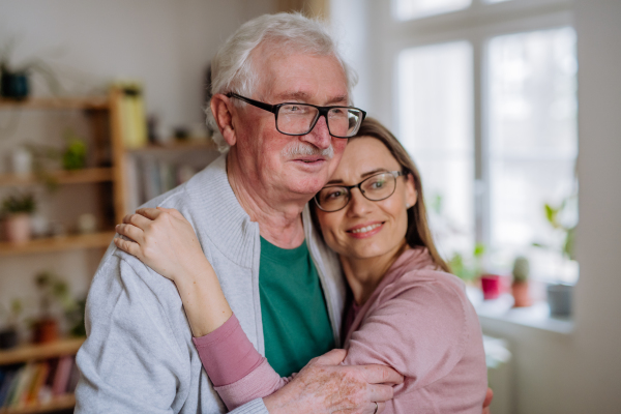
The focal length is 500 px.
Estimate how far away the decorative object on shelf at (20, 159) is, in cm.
315.2
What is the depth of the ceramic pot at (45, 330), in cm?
318.9
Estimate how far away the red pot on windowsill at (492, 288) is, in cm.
300.4
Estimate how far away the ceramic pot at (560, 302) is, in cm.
261.5
